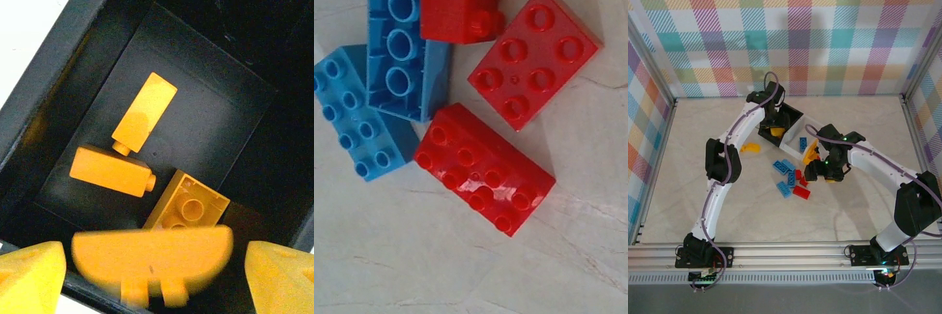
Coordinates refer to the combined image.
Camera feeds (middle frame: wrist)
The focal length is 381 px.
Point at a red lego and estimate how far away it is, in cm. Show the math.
Location: (486, 170)
Edge pixels: (429, 127), (534, 209)
Size in the image = sqrt((534 - 429)**2 + (209 - 127)**2) = 133 px
Physical size ~ 6.1 cm
Distance from the camera = focal length * physical size / size in the image = 381 * 6.1 / 133 = 17.5 cm
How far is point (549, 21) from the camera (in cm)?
14.1
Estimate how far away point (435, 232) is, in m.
0.23
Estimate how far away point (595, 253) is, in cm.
19.7
